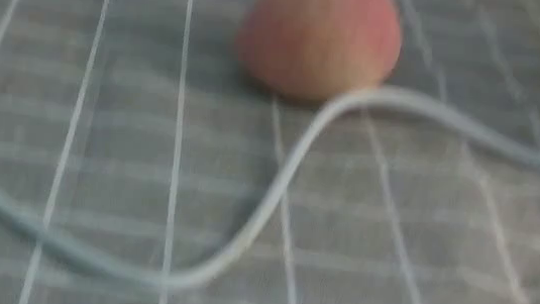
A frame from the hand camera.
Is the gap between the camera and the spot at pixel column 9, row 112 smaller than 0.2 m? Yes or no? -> no
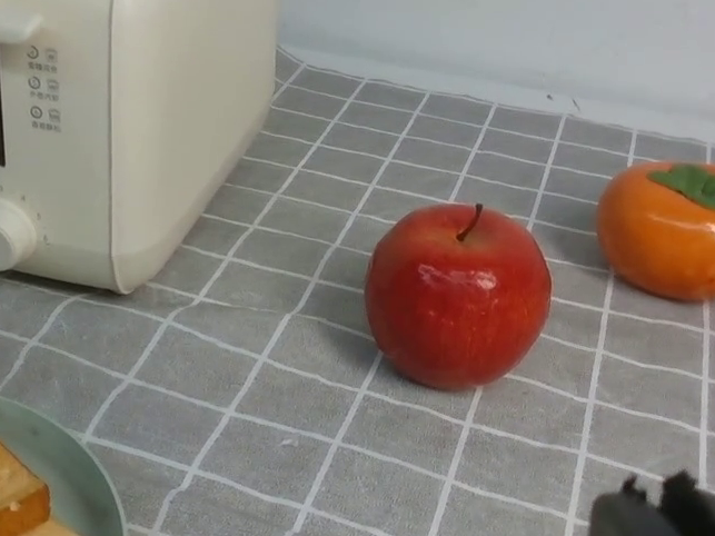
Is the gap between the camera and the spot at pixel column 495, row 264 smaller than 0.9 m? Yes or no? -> yes
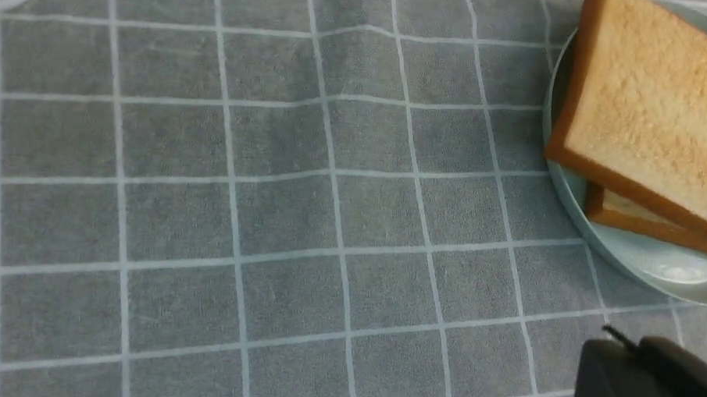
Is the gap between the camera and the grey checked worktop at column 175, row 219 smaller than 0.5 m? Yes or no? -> yes
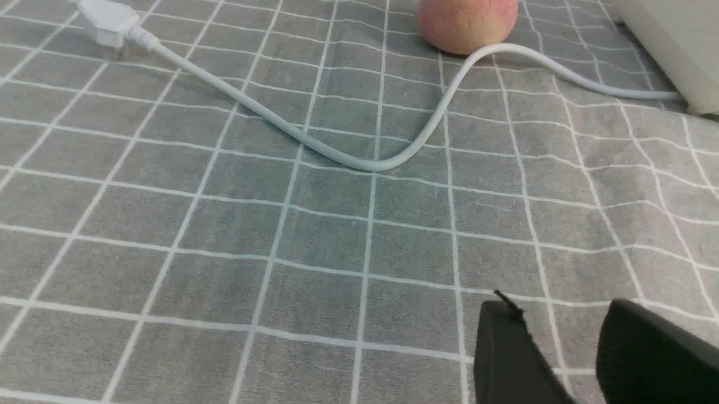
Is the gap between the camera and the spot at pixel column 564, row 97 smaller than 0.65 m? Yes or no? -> yes
